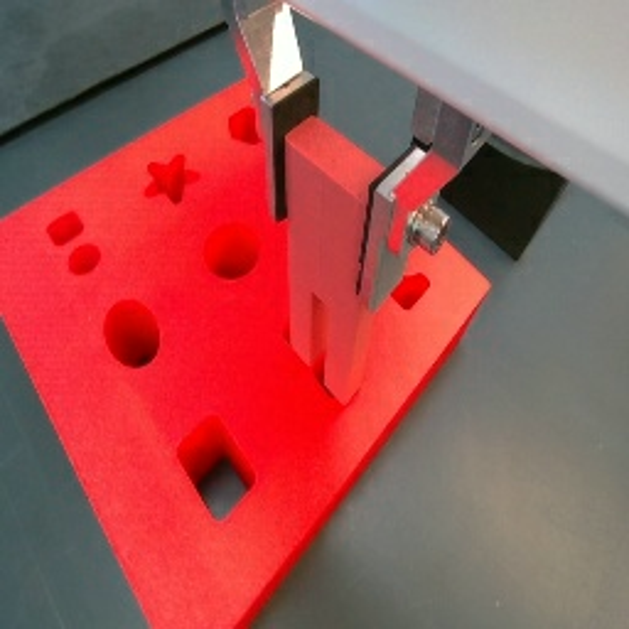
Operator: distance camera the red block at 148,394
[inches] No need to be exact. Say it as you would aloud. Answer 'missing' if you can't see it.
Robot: Eight inches.
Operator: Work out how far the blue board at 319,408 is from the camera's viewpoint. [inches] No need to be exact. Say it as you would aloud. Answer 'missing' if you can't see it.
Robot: missing
